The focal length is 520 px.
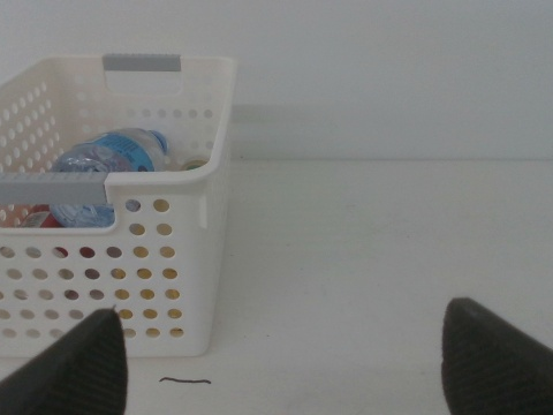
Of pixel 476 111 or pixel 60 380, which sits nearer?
pixel 60 380

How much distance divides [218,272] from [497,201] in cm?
31.0

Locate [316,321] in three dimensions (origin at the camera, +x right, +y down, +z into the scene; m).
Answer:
(0.029, 0.083, 0.382)

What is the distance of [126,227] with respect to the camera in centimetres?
27.5

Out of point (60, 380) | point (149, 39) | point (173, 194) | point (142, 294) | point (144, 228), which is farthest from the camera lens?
point (149, 39)

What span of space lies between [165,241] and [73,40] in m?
0.38

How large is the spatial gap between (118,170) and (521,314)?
0.31 m

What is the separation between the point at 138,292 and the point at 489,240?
0.32 metres

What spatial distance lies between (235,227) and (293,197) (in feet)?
0.27

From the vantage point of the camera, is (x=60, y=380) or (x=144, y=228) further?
(x=144, y=228)

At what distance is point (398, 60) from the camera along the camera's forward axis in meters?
0.58

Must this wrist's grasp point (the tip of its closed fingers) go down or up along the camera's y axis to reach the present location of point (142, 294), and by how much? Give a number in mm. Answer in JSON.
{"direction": "down", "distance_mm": 23}

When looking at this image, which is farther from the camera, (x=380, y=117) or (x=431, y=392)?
(x=380, y=117)

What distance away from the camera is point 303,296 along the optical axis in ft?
1.33

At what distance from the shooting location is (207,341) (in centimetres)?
34.9

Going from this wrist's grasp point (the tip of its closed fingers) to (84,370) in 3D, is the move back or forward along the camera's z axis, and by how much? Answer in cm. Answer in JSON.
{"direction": "back", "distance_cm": 2.5}

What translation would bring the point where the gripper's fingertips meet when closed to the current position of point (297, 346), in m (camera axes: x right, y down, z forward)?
(0.012, 0.067, 0.241)

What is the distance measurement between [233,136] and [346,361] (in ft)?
1.14

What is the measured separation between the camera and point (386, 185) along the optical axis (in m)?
0.57

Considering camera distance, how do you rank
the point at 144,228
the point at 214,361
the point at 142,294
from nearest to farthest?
the point at 144,228, the point at 142,294, the point at 214,361

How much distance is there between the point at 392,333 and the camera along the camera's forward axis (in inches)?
14.60

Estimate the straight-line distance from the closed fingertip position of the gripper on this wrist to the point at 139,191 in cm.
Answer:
15.9

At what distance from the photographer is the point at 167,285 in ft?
1.00

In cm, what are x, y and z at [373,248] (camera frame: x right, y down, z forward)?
(8.7, 3.7, 46.6)

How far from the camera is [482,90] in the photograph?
0.59 metres

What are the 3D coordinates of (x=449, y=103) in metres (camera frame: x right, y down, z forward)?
(0.199, -0.120, 0.603)

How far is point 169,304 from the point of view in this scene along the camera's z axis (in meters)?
0.32
